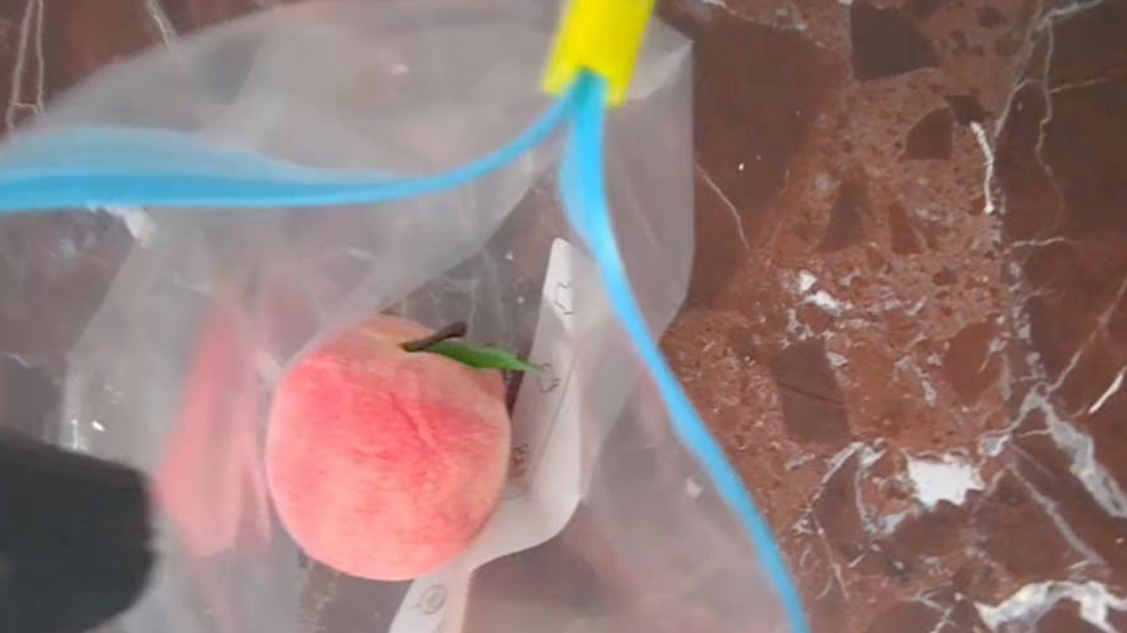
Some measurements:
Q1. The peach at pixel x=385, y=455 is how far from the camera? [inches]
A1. About 9.5 in.

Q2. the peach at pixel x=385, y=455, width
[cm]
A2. About 7.0 cm.

